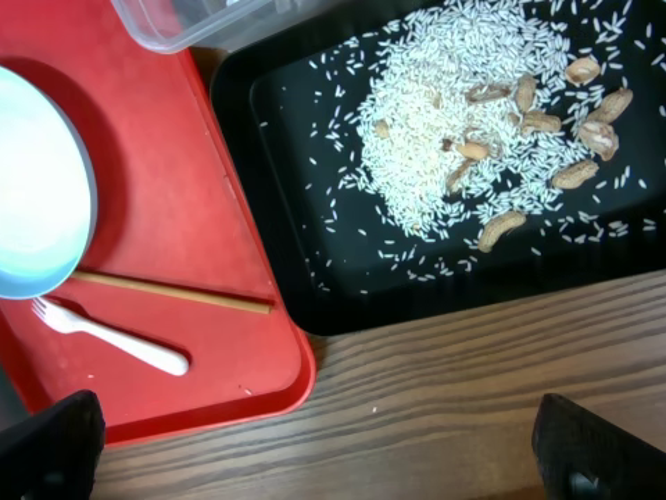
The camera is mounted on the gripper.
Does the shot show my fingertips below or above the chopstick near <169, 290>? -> below
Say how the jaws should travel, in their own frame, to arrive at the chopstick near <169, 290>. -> left by 12.0cm, down by 11.0cm, forward by 24.3cm
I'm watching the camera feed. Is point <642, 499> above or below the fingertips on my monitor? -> below
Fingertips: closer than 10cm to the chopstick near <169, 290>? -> no
